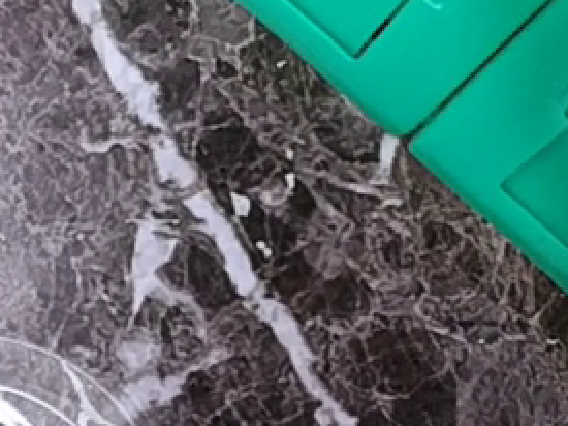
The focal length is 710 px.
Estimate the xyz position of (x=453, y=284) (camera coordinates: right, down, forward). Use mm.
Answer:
(37, 16, 153)

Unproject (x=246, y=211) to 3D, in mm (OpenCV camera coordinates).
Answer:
(-8, 0, 150)

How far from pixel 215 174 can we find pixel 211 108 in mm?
14

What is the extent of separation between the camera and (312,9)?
11.6 cm

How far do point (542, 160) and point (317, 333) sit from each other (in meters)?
0.063

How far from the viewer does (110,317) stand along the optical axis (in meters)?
0.148

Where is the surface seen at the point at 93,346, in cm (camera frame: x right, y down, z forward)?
(-4.1, 2.9, 14.7)

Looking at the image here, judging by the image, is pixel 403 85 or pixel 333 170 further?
pixel 333 170

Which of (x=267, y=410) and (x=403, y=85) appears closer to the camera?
(x=403, y=85)

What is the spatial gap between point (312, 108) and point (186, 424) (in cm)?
7.4

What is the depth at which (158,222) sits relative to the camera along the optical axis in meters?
0.149

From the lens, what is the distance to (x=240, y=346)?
149 mm

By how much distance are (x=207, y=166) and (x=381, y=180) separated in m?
0.037

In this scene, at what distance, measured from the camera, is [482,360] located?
153mm

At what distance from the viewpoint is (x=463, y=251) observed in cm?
15.3

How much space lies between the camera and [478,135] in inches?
4.41

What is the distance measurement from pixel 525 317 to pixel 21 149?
118 millimetres

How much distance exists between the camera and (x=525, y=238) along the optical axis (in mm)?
120

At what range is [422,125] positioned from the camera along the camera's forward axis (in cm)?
11.9

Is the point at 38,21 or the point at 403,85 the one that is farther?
the point at 38,21

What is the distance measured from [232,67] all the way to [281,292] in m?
0.049
